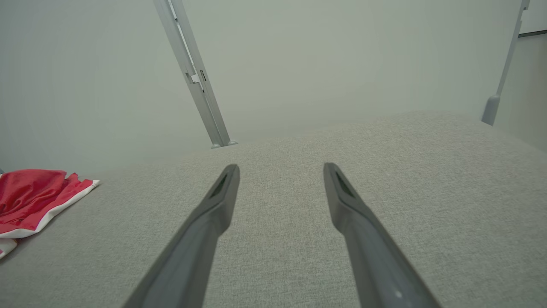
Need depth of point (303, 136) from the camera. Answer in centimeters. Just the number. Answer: 44.4
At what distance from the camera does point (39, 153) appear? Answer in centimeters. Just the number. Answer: 83.9
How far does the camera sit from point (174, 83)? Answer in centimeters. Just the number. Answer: 69.3
